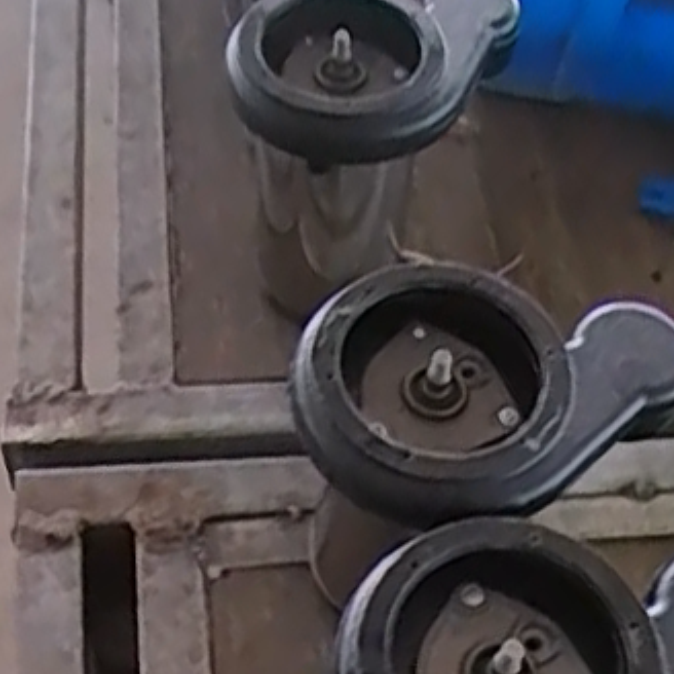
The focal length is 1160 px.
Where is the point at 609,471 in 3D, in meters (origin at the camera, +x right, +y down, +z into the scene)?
(0.163, 0.081, 0.692)

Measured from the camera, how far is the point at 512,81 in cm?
90.4

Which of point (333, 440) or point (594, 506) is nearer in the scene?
point (333, 440)

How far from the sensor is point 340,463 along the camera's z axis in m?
0.469

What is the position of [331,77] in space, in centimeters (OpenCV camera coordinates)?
(-0.3, -14.3, 64.1)

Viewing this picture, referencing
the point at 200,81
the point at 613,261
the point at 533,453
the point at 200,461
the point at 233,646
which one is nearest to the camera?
the point at 533,453

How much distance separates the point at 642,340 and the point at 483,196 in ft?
1.168

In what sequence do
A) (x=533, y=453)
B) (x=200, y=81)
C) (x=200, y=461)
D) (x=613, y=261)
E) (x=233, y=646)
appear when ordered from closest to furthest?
(x=533, y=453) < (x=233, y=646) < (x=200, y=461) < (x=613, y=261) < (x=200, y=81)

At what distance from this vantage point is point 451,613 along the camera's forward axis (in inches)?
17.38

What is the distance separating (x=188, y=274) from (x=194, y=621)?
0.259 m

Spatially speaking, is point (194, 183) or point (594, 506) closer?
point (594, 506)

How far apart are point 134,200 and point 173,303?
9.0 centimetres

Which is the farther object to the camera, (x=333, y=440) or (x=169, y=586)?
(x=169, y=586)

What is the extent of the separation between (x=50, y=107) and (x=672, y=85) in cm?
46.9

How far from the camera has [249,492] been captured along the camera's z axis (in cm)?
65.5

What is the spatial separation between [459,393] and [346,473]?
0.067 meters

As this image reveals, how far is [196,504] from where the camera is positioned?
64.7 centimetres

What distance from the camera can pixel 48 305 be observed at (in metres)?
0.748

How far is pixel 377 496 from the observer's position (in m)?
0.470

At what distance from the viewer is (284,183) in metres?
0.710

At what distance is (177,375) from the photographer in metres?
0.724

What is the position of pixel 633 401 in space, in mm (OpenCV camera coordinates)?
(126, 28, 492)

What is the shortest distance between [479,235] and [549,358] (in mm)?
332
